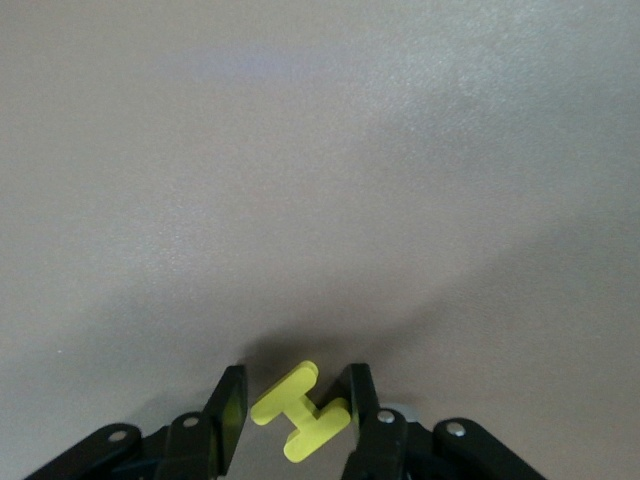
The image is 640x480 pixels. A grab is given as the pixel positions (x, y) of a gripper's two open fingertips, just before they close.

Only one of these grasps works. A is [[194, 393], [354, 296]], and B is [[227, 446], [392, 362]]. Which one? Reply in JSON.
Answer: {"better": "B", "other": "misses"}

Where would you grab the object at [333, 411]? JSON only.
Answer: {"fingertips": [[253, 442], [353, 367]]}

